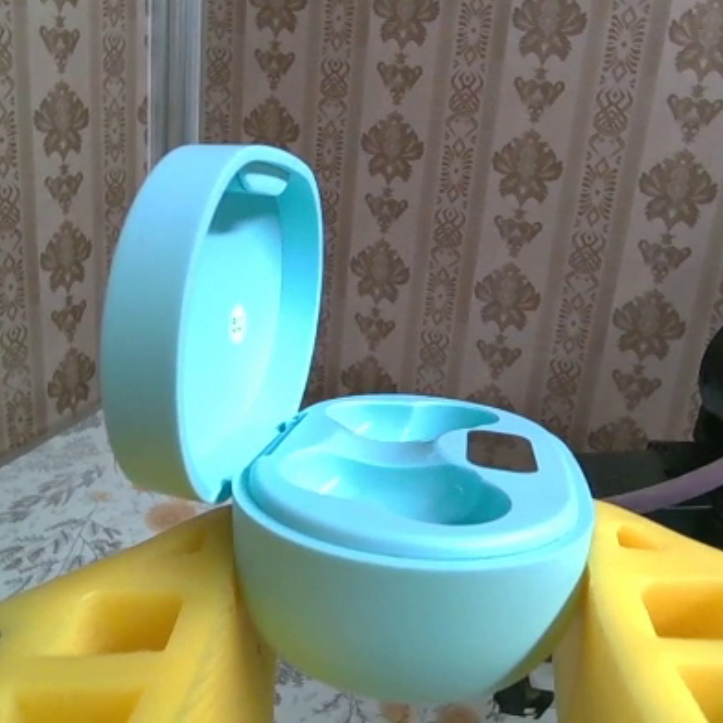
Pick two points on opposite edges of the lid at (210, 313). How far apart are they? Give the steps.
Physical size ~ 3.6 cm
Edges: (184, 496), (234, 146)
Apparent size = sqrt((234 - 184)**2 + (496 - 146)**2) = 354 px
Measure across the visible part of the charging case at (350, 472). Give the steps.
Physical size ~ 5.7 cm
Edges: (123, 226), (530, 667)
Apparent size = sqrt((530 - 123)**2 + (667 - 226)**2) = 600 px
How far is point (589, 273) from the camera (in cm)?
70.5
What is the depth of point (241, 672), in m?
0.069
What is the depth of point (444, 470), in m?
0.082
